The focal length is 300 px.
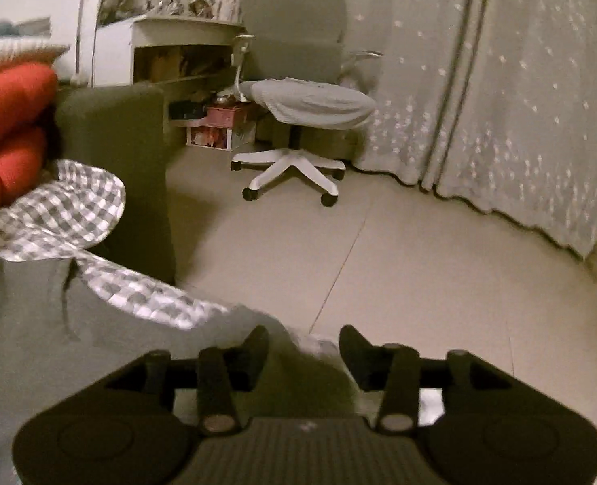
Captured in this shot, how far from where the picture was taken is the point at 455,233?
1.225 m

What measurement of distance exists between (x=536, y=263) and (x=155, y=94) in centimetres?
162.9

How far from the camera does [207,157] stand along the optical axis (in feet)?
5.037

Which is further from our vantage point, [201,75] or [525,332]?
[201,75]

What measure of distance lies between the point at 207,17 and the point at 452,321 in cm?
183.9

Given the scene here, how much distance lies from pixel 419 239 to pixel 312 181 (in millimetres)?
563

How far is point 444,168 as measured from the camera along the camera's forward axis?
134.6 centimetres

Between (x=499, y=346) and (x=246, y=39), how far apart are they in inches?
56.47

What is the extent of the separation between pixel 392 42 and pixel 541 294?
52.61 inches

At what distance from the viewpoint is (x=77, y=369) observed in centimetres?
14.8

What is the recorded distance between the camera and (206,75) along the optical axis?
1.430 meters

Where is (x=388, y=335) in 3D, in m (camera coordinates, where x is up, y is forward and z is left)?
(-0.243, 0.739, -0.237)

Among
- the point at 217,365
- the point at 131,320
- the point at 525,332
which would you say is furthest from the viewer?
the point at 525,332

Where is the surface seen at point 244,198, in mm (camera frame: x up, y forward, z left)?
(179, 1210, 221)

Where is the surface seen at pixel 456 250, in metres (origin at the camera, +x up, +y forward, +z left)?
(-0.026, 1.112, -0.645)

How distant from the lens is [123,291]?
0.230m

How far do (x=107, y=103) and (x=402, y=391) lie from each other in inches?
21.06

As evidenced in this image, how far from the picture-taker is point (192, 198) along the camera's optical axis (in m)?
1.181

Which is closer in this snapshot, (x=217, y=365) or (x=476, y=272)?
(x=217, y=365)

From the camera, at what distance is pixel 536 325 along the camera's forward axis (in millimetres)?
807

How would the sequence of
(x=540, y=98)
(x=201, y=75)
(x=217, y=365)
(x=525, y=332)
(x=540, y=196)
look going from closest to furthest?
(x=217, y=365)
(x=525, y=332)
(x=540, y=98)
(x=540, y=196)
(x=201, y=75)

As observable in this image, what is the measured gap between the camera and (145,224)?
58.2cm

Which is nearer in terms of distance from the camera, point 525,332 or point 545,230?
point 525,332
